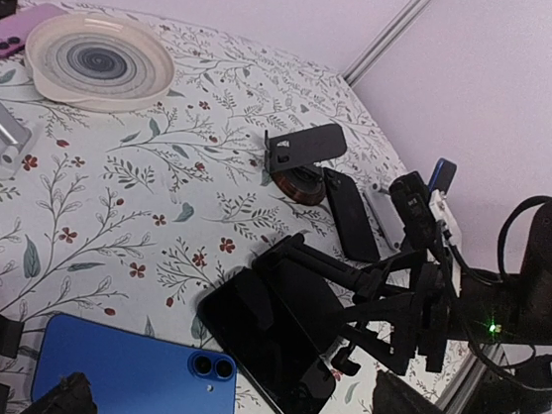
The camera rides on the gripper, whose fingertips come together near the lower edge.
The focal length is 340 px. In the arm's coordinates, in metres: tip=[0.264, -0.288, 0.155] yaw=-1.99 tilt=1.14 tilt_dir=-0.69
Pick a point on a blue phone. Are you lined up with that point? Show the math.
Blue phone: pixel (157, 387)
Spot straight below the gripper: (125, 410)
Offset right in the picture ≈ 0.021 m
Offset up in the picture ≈ 0.019 m
Picture right, in the arm's axes = (cos(yaw), sin(yaw)) = (cos(-1.99), sin(-1.99)) = (-0.407, -0.913)
Picture up, in the arm's axes = (-sin(yaw), cos(yaw)) = (0.913, -0.407)
Move = offset right · picture right + offset up · picture up = 0.021 · (-0.407, -0.913) + 0.019 · (0.913, -0.407) = (0.009, -0.027) m
New position = tip + move = (0.264, -0.288) + (0.009, -0.027) = (0.273, -0.315) m
Length of the move = √(0.009² + (-0.027)²) = 0.028 m
Lined up (within 0.02 m)? 0.028 ≥ 0.02, so no
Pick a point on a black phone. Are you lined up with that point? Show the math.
Black phone: pixel (242, 313)
Spot straight below the gripper: (125, 410)
Offset right in the picture ≈ 0.089 m
Offset up in the picture ≈ 0.089 m
Picture right, in the arm's axes = (cos(yaw), sin(yaw)) = (cos(-1.99), sin(-1.99)) = (-0.407, -0.913)
Picture up, in the arm's axes = (-sin(yaw), cos(yaw)) = (0.913, -0.407)
Move = offset right · picture right + offset up · picture up = 0.089 · (-0.407, -0.913) + 0.089 · (0.913, -0.407) = (0.045, -0.117) m
New position = tip + move = (0.264, -0.288) + (0.045, -0.117) = (0.309, -0.405) m
Length of the move = √(0.045² + (-0.117)²) = 0.125 m
Lined up (within 0.02 m)? 0.125 ≥ 0.02, so no
